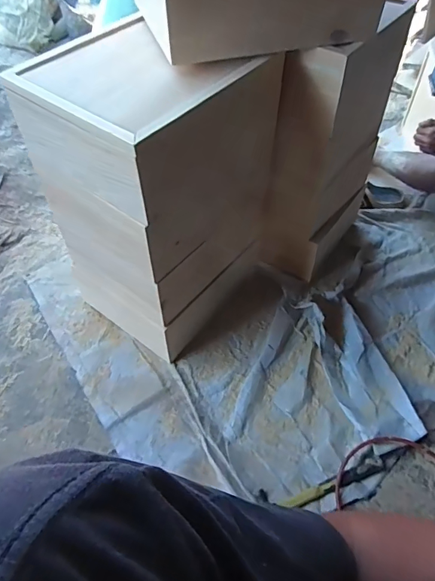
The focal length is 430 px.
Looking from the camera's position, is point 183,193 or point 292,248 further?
point 292,248

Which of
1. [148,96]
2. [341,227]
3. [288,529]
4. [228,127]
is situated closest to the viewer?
[288,529]

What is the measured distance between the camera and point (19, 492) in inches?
6.20

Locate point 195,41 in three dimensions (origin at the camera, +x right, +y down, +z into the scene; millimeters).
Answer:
(-32, -375, 638)

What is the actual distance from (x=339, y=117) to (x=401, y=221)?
618 millimetres

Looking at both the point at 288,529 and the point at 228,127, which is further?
the point at 228,127

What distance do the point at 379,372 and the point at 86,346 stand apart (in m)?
0.68

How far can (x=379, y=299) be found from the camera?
1.09m

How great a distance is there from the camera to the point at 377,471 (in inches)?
33.55

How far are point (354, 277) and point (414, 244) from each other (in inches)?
9.59

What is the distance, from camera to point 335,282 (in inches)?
43.99

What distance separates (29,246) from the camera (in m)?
1.30

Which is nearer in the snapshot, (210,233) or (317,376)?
(210,233)

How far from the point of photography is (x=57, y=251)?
1.22m

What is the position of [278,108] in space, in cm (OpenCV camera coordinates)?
(11.3, -33.6, 78.6)

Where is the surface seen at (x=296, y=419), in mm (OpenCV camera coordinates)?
(168, 275, 914)

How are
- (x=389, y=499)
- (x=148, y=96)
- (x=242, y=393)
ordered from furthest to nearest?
(x=242, y=393)
(x=389, y=499)
(x=148, y=96)

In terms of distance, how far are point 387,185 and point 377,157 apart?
0.10 metres

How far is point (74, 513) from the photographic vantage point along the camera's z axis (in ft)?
0.52

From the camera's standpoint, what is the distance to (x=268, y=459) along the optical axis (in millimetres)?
864

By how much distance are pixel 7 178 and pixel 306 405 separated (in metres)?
1.31

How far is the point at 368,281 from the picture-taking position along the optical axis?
112.7 cm

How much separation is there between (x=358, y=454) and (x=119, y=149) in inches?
28.21
